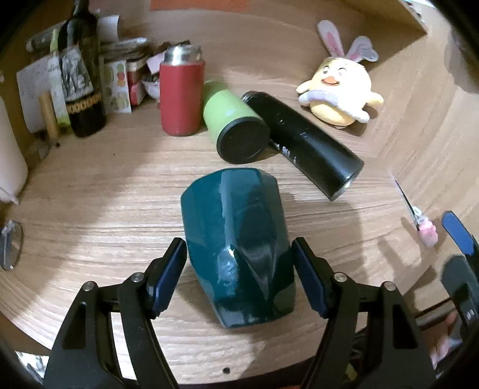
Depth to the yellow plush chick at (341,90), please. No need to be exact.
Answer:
That's 30 cm.
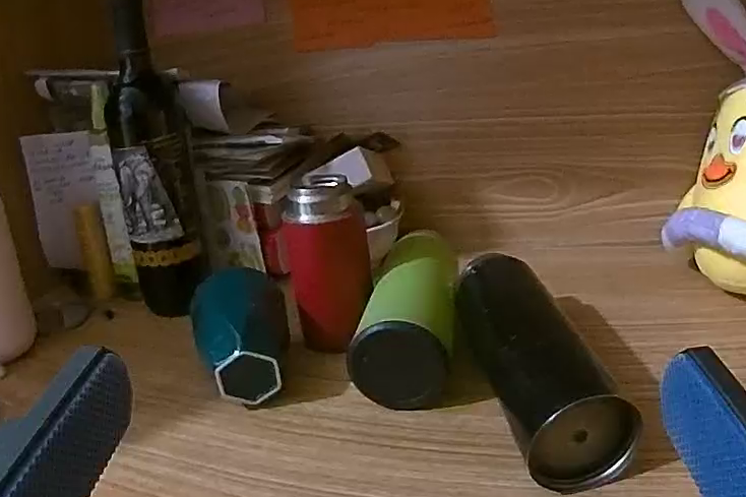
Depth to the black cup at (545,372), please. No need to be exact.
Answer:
That's 31 cm.
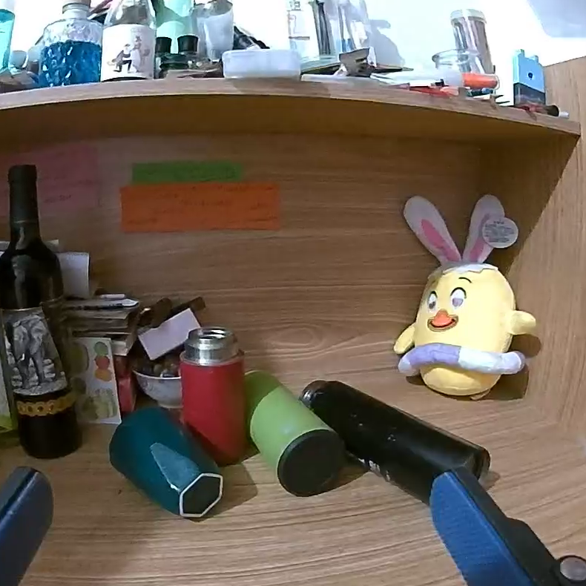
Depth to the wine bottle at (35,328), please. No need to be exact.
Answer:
That's 40 cm.
